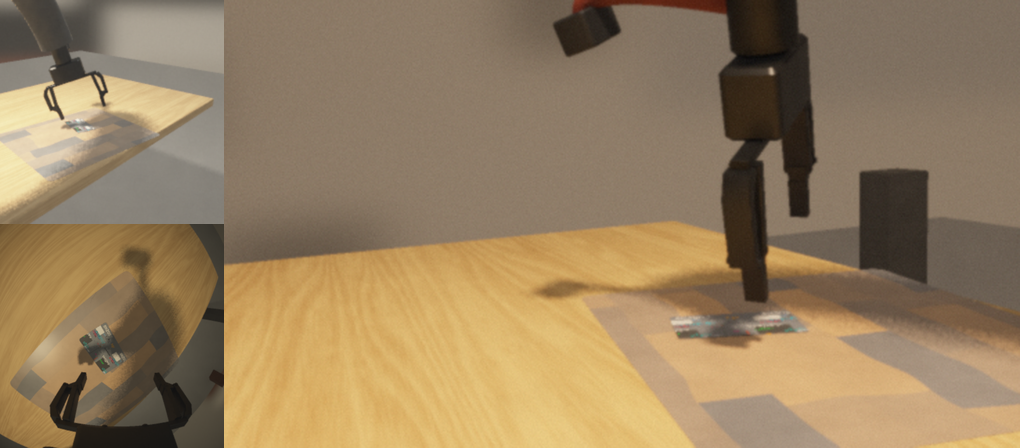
Which is nearer in depth, the card at x=103, y=348 or the spot at pixel x=154, y=405?
Answer:
card at x=103, y=348
Estimate the real-world distance between the spot at pixel x=187, y=254 and the card at x=103, y=348. Give it in millimetres. Leave out the unit.
Answer:
334
The spot at pixel x=154, y=405 from the spot at pixel x=164, y=329, distance? Give it in millimetres. Leave out the unit.
Answer:
1874
